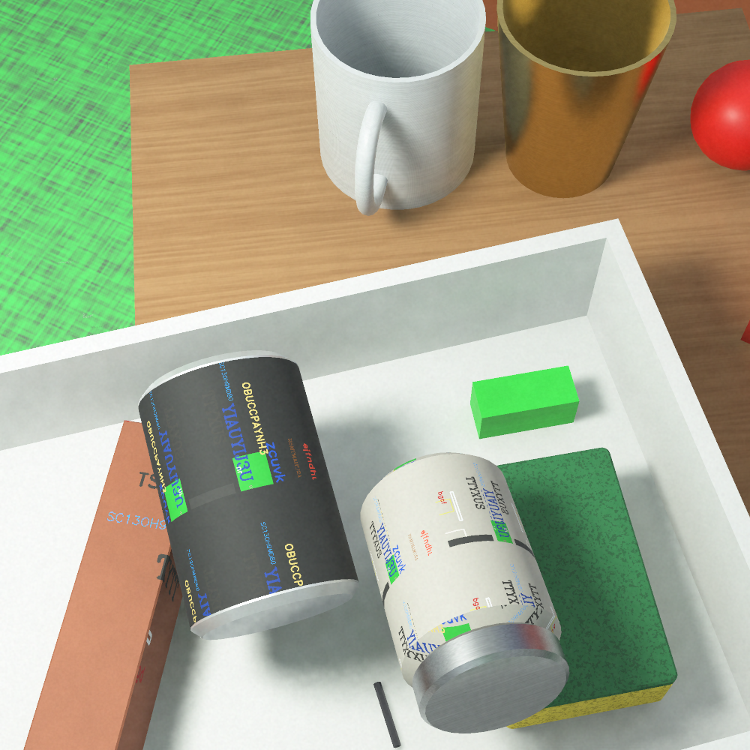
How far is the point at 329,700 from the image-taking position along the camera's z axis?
57.3 cm

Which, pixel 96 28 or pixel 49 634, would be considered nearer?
pixel 49 634

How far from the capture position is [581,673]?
0.54 m

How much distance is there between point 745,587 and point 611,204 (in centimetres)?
26.2

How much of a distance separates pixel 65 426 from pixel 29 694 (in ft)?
0.44

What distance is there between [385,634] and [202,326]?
170 millimetres

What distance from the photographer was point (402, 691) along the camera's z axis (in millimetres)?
574

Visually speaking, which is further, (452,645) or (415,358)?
(415,358)

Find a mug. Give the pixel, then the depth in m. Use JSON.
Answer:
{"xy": [397, 109], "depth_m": 0.639}

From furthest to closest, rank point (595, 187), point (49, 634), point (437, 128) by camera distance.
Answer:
point (595, 187), point (437, 128), point (49, 634)

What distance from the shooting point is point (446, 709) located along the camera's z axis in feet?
1.59

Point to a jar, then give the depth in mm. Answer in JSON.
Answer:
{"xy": [463, 594], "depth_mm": 479}

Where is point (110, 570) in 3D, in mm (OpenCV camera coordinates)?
(-118, 87, 555)

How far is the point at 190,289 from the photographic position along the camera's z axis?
68.9 cm

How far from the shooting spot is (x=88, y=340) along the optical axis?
1.921ft

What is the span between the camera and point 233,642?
1.925 feet

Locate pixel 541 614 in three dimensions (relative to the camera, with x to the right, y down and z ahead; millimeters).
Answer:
(65, 93, 484)

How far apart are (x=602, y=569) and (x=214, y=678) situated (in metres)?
0.19

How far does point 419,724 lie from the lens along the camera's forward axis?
1.860 feet
